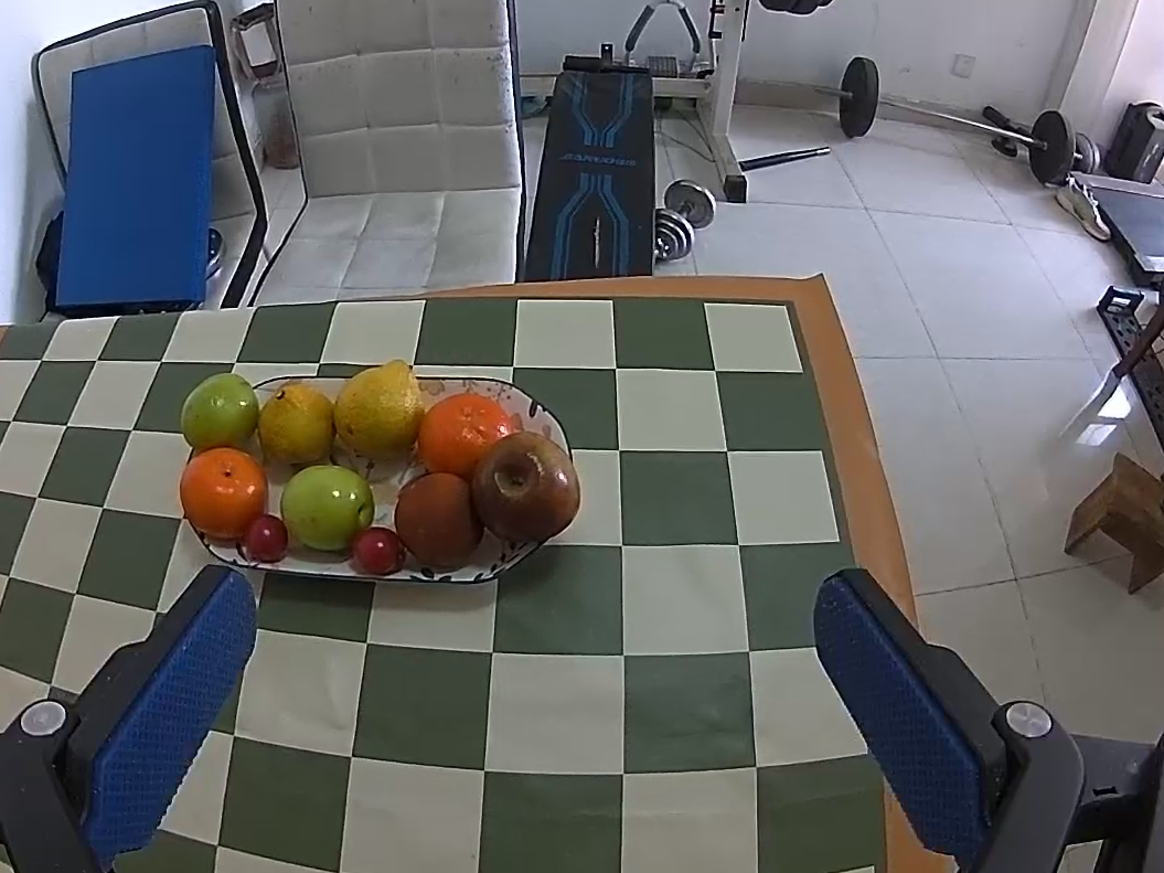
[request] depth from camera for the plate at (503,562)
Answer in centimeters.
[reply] 40.5 cm
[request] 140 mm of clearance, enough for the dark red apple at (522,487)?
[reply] Yes
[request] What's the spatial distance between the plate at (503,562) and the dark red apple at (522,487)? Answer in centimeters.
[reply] 6.2 cm
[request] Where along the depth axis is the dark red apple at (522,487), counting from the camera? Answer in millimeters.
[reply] 374 mm
